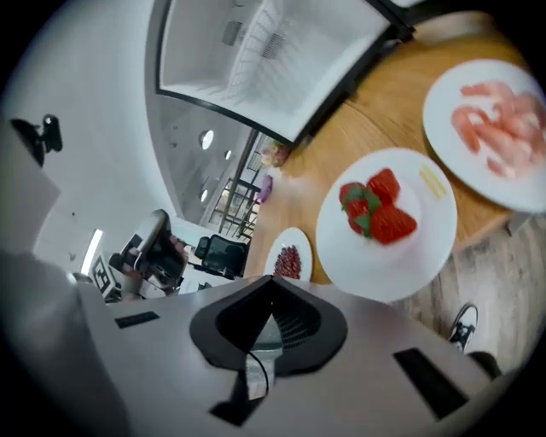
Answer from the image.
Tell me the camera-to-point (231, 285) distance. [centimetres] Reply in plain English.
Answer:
About 8.5 cm from the camera.
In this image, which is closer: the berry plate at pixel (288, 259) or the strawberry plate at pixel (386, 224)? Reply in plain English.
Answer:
It looks like the strawberry plate is nearer.
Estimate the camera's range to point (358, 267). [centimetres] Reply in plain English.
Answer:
Its depth is about 11.0 cm.
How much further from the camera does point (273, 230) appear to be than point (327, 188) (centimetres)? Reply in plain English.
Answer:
It's 16.5 cm farther away.
